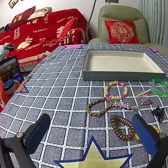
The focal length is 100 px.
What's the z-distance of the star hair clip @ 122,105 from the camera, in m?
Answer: roughly 0.207 metres
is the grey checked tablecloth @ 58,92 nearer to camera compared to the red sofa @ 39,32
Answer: yes
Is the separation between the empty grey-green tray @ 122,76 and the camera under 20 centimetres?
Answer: no
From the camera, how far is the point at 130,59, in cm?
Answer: roughly 40.3 centimetres
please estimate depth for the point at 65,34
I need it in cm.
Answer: roughly 97.7 centimetres
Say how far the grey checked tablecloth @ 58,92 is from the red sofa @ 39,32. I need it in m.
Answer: roughly 1.735 metres
